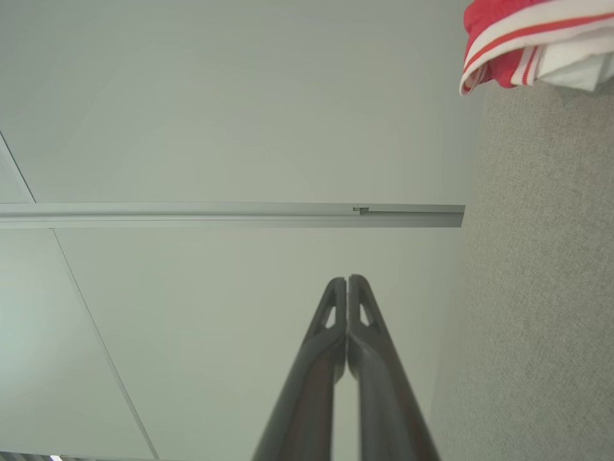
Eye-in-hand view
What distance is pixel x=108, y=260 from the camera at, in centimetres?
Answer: roughly 85.4 centimetres
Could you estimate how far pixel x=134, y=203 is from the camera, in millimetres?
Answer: roughly 775 millimetres
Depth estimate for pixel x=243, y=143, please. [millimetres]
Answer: roughly 689 millimetres
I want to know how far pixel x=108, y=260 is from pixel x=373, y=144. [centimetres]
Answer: roughly 72.1 centimetres
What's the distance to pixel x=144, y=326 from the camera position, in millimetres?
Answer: roughly 923 millimetres
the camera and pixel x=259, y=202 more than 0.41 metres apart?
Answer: yes
